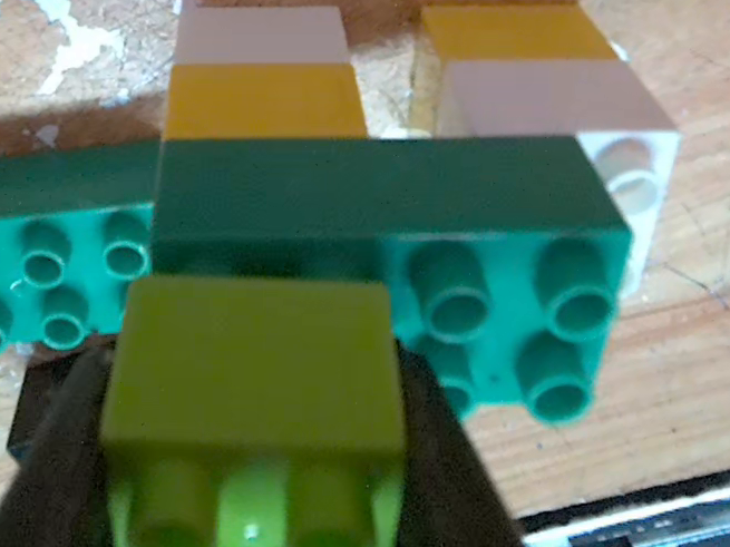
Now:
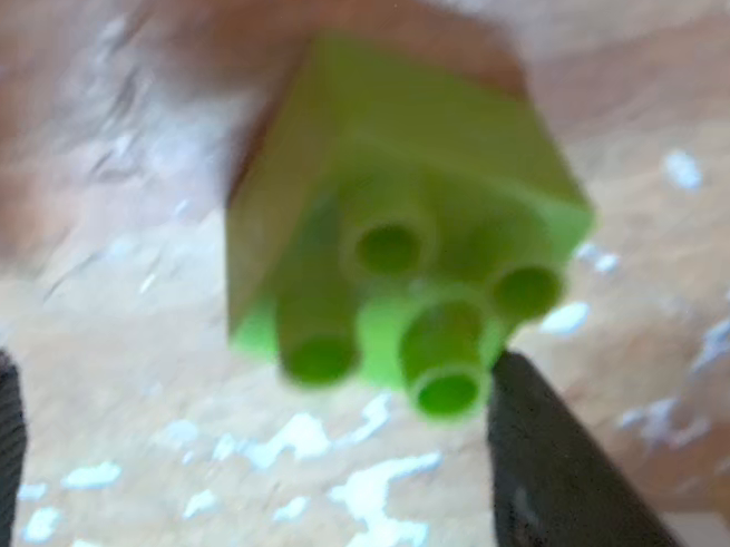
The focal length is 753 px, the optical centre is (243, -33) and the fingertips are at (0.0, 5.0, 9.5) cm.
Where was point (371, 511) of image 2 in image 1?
[62, 14]
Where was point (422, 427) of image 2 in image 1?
out of view
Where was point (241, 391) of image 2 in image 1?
out of view
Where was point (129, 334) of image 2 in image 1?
out of view
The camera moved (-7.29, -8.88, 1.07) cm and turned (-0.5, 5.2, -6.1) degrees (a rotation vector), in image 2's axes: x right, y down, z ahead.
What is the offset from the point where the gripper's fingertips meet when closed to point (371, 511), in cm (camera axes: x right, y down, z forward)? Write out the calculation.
Same point in image 1: (62, 14)
Lens distortion: small
Without the rotation = (62, 14) rotated by (0.5, -5.2, 6.1) degrees = (-16, -15)
Shift in y = -15 - 511 = -526 px
Pixels from centre = -15 - (-33) = 18 px
Depth = (focal length · move down - pixels from centre · move ahead) / shift = (753 · (-8.88) - 18 · 1.07) / (-526) = (-6686.64 - 19.26) / (-526) = -6705.9 / (-526) = 12.7 cm
Right of the camera ≈ 2.2 cm
Down from the camera ≈ 8.6 cm
From the fingertips = (right, down, depth) - fingertips = (2.2, 8.6, 12.7) - (0.0, 5.0, 9.5) = (2.2, 3.6, 3.2) cm
Between the fingers? no
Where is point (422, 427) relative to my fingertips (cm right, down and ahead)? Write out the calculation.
Same point in image 1: out of view, so can't triangulate
Depth ≈ 12.5 cm
Right of the camera ≈ 3.0 cm
Down from the camera ≈ 7.2 cm
From the fingertips = (right, down, depth) - fingertips = (3.0, 7.2, 12.5) - (0.0, 5.0, 9.5) = (3.0, 2.2, 3.0) cm
Between the fingers? no
